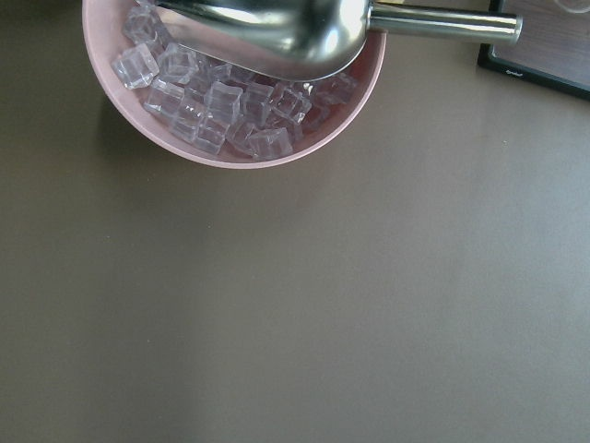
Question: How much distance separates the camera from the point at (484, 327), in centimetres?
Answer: The distance from the camera to the point at (484, 327) is 38.9 centimetres.

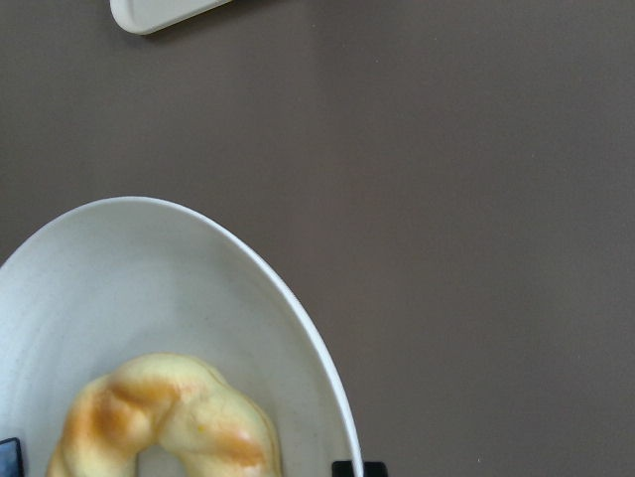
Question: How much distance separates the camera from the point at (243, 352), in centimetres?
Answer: The distance from the camera to the point at (243, 352) is 18.8 centimetres.

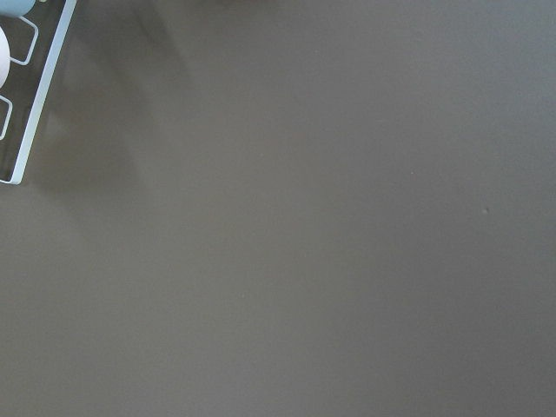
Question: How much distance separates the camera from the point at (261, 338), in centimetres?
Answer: The distance from the camera to the point at (261, 338) is 41.4 centimetres.

